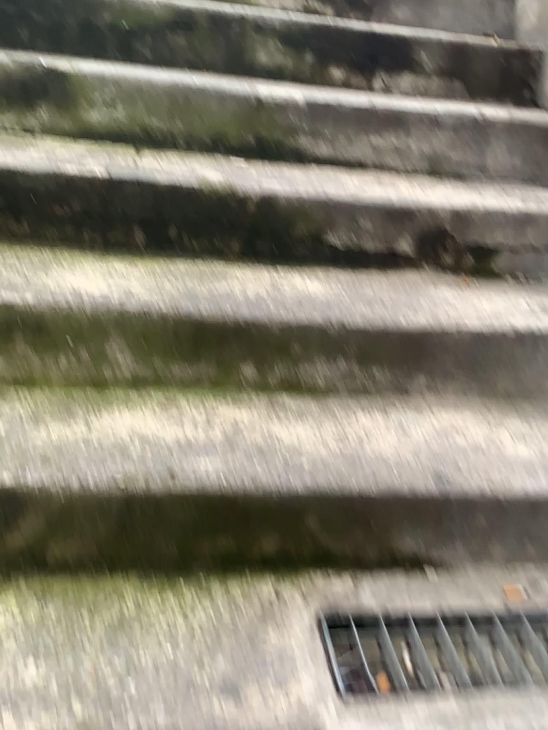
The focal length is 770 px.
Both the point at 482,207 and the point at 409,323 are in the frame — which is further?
the point at 482,207

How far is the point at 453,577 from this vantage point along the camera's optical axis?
3.95ft

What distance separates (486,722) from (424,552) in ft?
0.92

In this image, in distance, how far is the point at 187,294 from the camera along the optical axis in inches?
54.4

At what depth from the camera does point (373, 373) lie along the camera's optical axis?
1414mm

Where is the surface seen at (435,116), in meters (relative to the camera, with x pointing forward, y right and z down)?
(1.88, 0.40, -0.62)

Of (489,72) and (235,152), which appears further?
(489,72)

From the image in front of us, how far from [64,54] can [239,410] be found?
1097 millimetres

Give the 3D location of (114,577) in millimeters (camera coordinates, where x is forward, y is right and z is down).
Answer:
(1127, -227, 304)

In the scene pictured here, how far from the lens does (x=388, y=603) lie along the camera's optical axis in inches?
45.3

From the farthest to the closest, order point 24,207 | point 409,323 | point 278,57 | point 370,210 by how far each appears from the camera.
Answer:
point 278,57 → point 370,210 → point 24,207 → point 409,323

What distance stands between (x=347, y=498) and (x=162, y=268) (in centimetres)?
59

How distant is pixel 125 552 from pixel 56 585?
0.10 meters

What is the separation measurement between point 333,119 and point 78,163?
641 mm

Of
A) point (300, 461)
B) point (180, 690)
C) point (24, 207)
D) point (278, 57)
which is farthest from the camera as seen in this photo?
point (278, 57)

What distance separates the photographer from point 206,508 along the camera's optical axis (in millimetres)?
1133

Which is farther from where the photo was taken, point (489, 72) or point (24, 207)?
point (489, 72)

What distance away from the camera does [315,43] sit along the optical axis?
2058 millimetres

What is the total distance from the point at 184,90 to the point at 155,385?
0.83 m

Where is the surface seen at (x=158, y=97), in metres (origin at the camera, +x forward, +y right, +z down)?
(1.79, -0.27, -0.63)

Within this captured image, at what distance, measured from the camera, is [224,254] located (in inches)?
62.9

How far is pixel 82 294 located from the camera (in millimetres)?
1324

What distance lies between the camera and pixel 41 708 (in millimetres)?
927
